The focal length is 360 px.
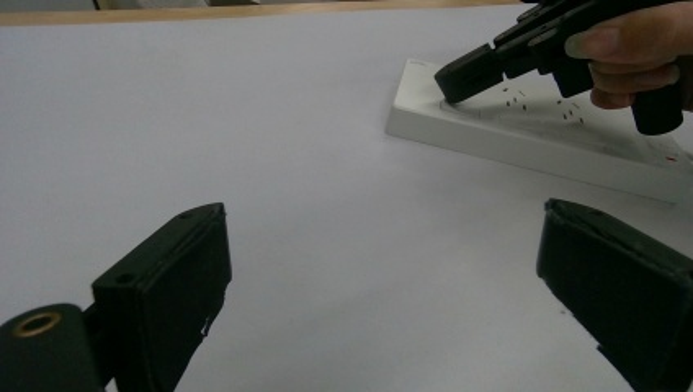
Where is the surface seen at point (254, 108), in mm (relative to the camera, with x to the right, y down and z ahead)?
(-72, -68, 274)

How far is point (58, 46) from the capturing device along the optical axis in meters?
0.307

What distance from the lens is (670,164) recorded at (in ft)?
0.792

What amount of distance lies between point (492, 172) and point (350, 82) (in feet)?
0.487

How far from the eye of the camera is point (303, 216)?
204 millimetres

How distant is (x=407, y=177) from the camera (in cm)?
23.8

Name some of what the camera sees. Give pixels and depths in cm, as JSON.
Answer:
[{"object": "strip", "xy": [523, 139], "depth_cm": 24.7}]

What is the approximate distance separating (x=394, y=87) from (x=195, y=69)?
176 mm

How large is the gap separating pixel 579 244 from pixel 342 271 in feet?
0.398

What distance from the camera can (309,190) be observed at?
219 mm

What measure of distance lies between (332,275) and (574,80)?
7.59 inches

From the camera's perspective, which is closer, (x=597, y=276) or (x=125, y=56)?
(x=597, y=276)

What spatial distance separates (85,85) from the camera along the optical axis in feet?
0.889

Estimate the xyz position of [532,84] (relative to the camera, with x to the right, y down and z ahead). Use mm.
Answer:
(160, -97, 304)

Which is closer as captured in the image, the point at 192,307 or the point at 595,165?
the point at 192,307

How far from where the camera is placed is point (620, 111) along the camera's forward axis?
0.944ft

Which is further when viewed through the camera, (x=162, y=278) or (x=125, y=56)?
(x=125, y=56)

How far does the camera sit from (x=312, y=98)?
0.294 m
